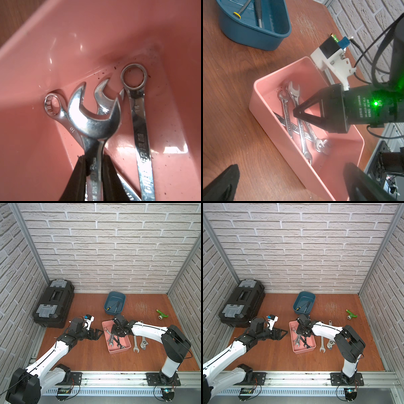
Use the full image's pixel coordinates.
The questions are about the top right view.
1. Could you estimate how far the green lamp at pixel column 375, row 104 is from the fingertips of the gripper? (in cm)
14.0
